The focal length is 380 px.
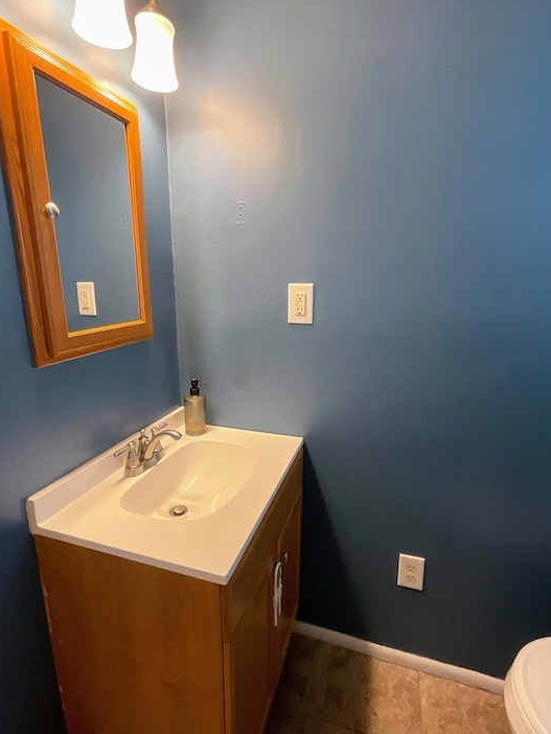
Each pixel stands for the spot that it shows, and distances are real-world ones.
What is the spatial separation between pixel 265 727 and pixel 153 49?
6.18 ft

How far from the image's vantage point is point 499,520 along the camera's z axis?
1175mm

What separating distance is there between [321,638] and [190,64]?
6.67 ft

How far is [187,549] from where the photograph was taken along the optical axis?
772 mm

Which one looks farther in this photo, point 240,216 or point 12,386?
point 240,216

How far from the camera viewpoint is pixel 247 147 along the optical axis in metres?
1.16

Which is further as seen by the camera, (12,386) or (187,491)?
(187,491)

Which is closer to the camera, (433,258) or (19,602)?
(19,602)

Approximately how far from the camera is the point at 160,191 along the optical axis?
48.3 inches

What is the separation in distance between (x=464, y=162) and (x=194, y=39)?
0.88 meters

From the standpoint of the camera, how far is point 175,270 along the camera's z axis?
1.33m

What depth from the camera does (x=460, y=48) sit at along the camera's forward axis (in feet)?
3.13

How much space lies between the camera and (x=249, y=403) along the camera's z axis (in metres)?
1.35

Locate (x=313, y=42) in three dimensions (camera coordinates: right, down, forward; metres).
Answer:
(0.11, -0.91, 1.05)

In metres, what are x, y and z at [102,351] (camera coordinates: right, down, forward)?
(-0.46, -0.04, 1.03)

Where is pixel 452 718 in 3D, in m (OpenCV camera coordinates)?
(0.56, 1.11, 1.23)

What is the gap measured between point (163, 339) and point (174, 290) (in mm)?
181

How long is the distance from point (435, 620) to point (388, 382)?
0.86 meters

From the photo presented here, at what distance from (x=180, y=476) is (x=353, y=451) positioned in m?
0.57

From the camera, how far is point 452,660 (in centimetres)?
134

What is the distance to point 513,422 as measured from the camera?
110cm
